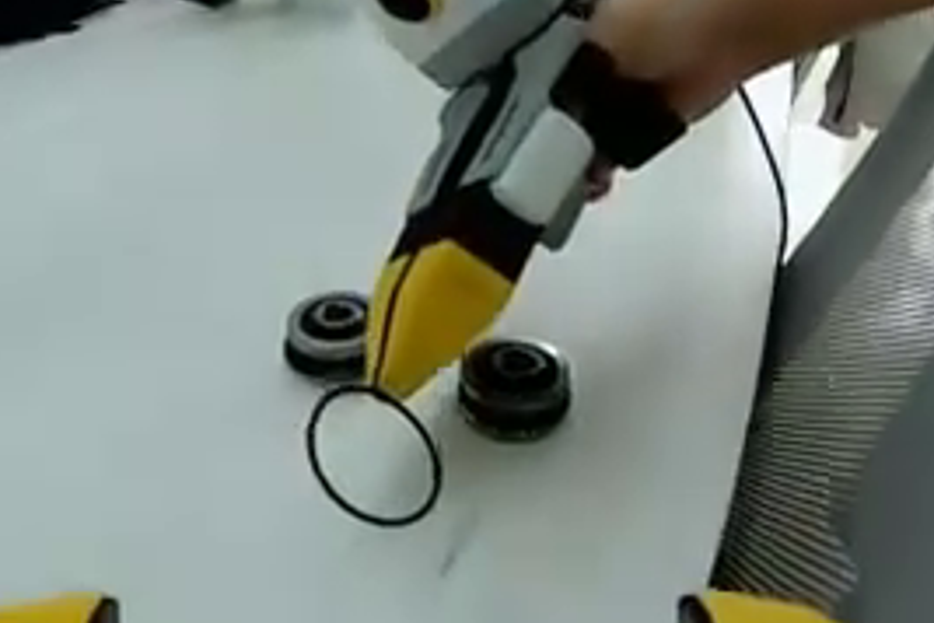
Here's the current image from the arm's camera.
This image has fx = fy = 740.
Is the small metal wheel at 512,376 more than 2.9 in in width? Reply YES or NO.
NO
